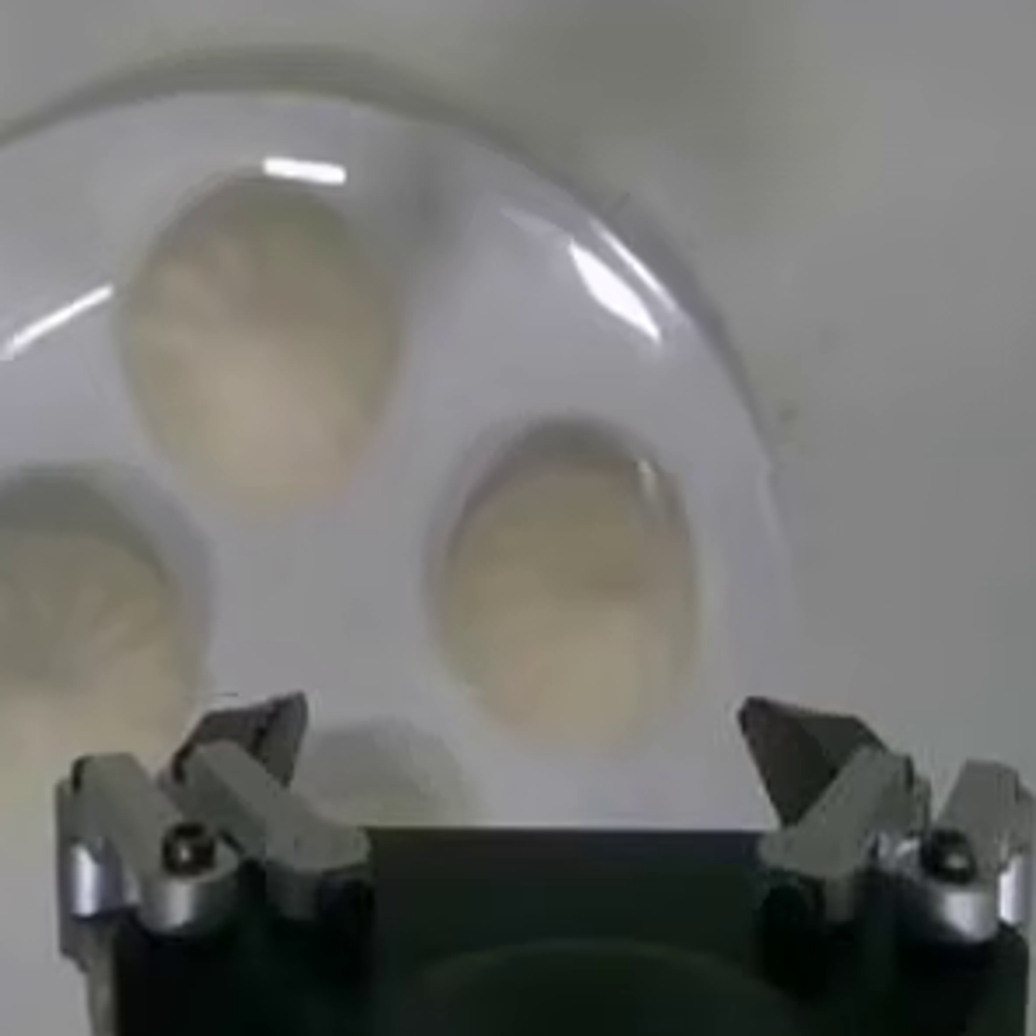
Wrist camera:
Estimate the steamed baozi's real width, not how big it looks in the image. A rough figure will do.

9 centimeters

